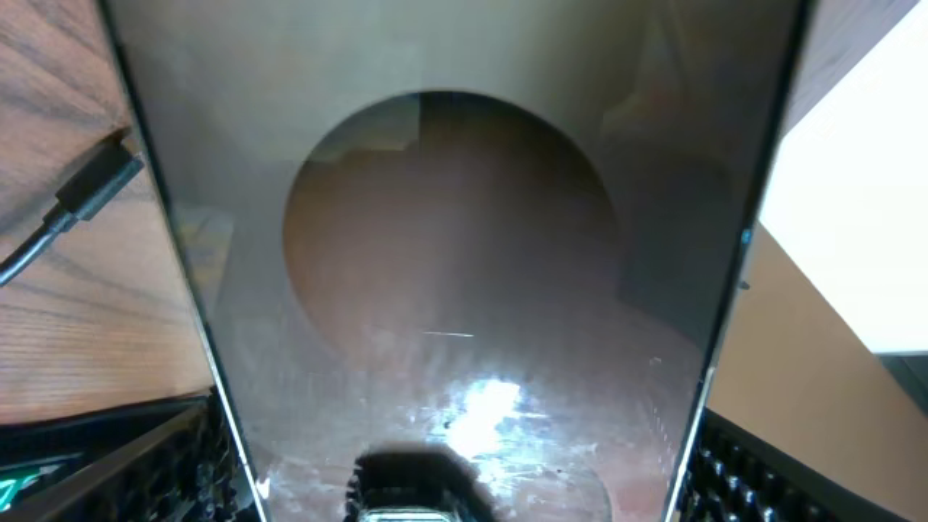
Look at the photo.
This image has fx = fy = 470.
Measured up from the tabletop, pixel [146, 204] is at 0.0 centimetres.
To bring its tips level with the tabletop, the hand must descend 12.0 centimetres.
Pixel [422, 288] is 10.1 centimetres above the tabletop.
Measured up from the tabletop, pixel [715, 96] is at 10.2 centimetres.
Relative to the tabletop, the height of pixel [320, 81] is 7.9 centimetres.
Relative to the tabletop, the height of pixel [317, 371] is 10.2 centimetres.
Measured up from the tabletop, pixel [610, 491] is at 14.0 centimetres.
